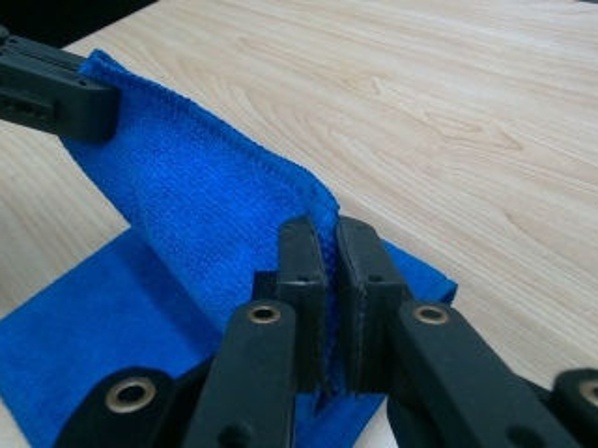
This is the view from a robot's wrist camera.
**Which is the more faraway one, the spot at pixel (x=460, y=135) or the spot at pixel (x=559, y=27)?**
The spot at pixel (x=559, y=27)

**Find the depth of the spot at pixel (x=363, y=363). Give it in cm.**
7.4 centimeters

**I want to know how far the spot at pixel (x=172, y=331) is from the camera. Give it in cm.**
17.7 centimeters

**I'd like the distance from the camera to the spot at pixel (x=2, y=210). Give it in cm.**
25.7 centimeters

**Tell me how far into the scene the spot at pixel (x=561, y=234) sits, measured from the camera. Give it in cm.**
19.3 centimeters

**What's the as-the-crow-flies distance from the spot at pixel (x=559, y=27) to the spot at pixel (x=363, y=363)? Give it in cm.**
34.3 centimeters

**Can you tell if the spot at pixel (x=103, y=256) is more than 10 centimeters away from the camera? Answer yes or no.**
Yes

